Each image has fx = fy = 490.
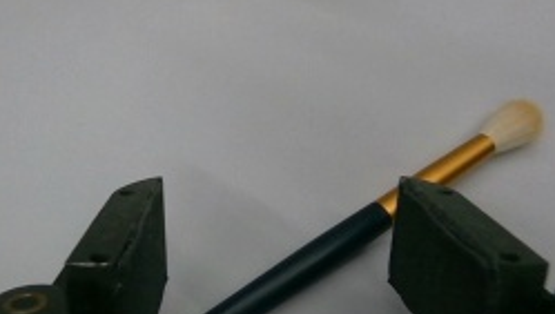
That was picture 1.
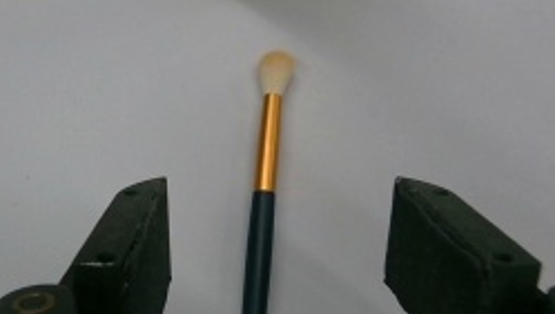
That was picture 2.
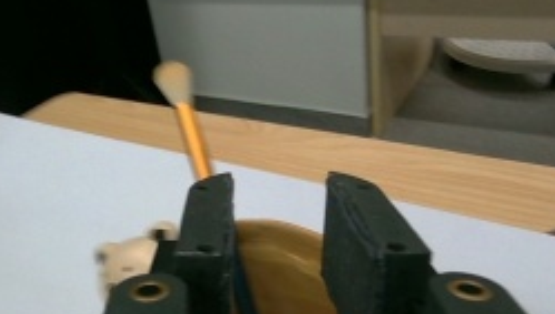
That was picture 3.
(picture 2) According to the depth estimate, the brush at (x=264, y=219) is 15 centimetres from the camera.
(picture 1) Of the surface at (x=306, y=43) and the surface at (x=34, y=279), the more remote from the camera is the surface at (x=306, y=43).
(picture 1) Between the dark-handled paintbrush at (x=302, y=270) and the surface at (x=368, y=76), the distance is 6 centimetres.
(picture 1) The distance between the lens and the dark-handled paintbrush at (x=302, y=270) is 11 centimetres.
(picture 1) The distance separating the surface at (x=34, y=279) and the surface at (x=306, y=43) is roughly 10 centimetres.
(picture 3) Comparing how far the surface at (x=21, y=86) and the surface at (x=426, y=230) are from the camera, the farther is the surface at (x=21, y=86).
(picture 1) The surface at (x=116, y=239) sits 7 centimetres from the camera.
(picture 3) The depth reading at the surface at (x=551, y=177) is 34 centimetres.
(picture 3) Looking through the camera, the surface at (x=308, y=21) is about 146 centimetres away.
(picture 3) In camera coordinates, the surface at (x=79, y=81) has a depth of 154 centimetres.
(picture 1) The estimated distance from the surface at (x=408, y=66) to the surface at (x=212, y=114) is 6 centimetres.
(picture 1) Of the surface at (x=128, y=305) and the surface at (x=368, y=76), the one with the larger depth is the surface at (x=368, y=76).
